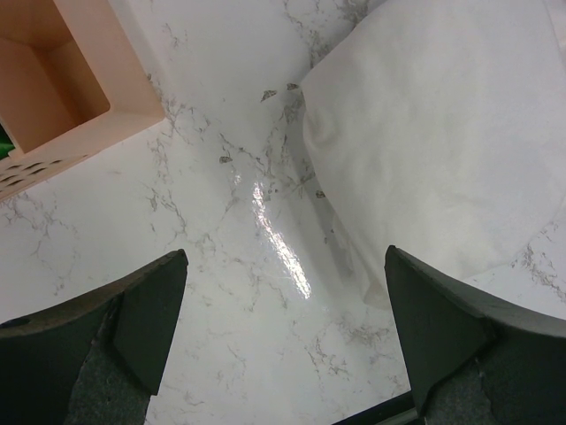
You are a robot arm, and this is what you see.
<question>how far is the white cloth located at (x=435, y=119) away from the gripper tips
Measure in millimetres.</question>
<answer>149 millimetres</answer>
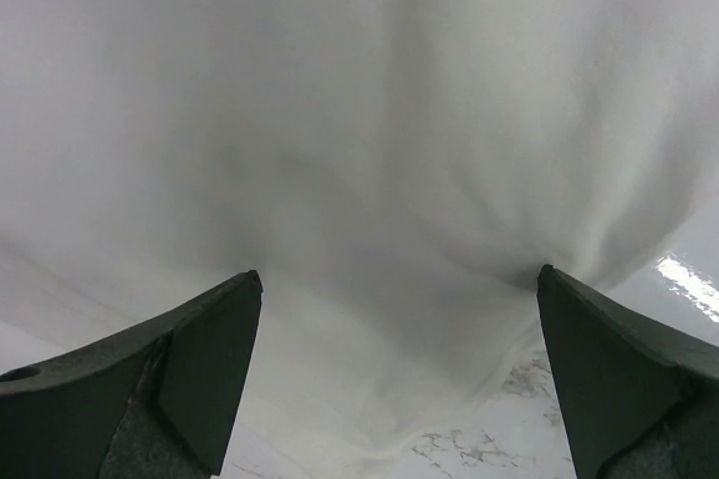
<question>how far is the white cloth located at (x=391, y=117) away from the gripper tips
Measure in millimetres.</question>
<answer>50 millimetres</answer>
